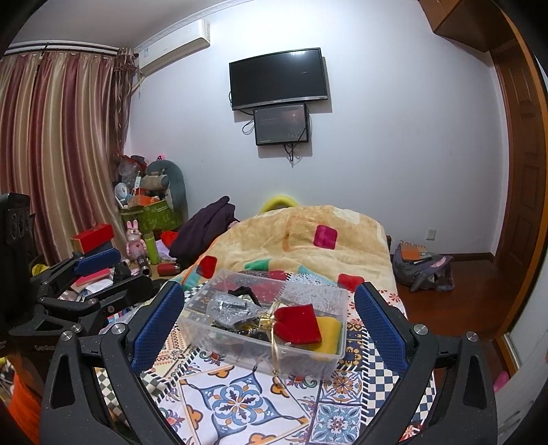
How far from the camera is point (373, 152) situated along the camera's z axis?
4.375ft

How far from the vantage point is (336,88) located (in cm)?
124.1

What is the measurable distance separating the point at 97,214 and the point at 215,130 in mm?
1319

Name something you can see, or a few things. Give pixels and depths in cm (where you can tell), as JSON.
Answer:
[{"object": "red velvet pouch", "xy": [296, 325], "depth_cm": 27.1}, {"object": "wooden floor", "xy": [455, 301]}, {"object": "clear rectangular plastic bin", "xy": [239, 356]}, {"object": "patterned patchwork bedsheet", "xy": [232, 404], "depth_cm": 21.4}, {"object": "yellow cloth", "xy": [328, 333], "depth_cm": 25.2}]

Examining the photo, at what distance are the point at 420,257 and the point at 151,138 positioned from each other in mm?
2576

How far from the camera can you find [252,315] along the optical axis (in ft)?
1.019

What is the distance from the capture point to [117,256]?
19.4 cm

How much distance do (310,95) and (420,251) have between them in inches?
52.52

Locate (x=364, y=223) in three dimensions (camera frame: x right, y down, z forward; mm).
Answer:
(398, -14, 810)

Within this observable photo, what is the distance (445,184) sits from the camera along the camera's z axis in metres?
1.208

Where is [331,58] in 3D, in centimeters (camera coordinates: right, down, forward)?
(47.7, -126.0, 115.5)

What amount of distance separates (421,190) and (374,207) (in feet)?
1.414

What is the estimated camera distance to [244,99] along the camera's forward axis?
1388mm

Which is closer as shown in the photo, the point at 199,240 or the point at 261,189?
the point at 199,240

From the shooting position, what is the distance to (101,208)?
1.485 m

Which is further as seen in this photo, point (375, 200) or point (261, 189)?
point (261, 189)

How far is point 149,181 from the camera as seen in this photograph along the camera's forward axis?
68.37 inches

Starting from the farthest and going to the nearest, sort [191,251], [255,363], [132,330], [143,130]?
[143,130]
[191,251]
[255,363]
[132,330]
